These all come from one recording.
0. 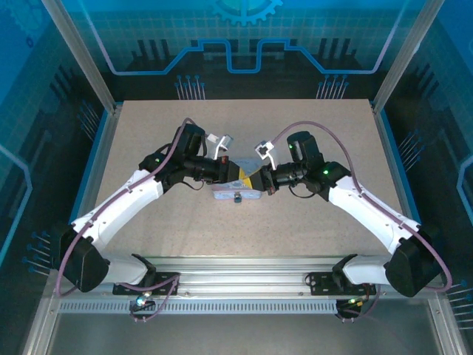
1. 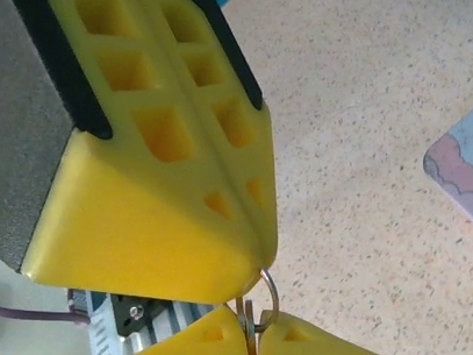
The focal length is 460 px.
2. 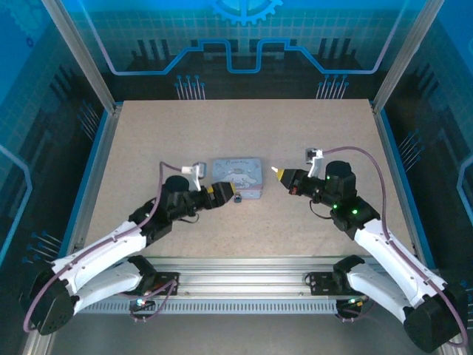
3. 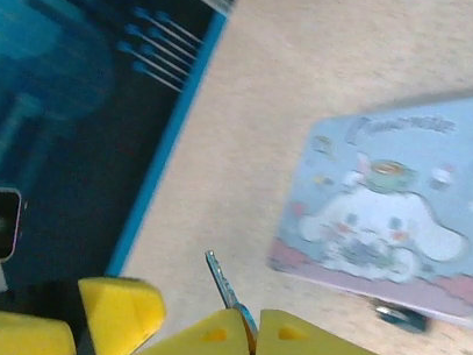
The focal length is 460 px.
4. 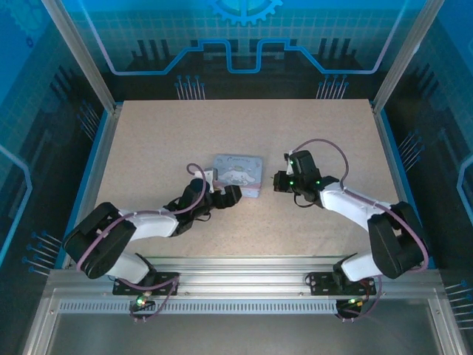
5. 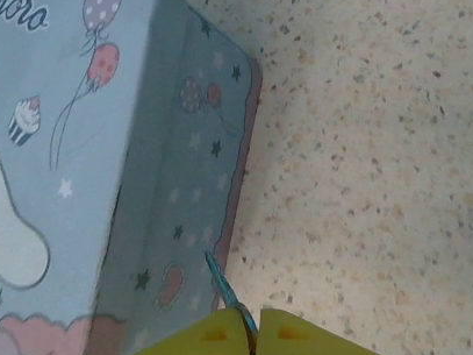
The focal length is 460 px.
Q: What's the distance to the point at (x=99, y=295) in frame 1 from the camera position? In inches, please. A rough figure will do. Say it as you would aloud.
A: Twenty-one inches.
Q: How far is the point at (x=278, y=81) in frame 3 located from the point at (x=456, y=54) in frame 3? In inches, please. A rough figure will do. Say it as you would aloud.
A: Ten inches.
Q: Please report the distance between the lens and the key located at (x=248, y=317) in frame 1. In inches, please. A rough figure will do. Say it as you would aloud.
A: Three inches.
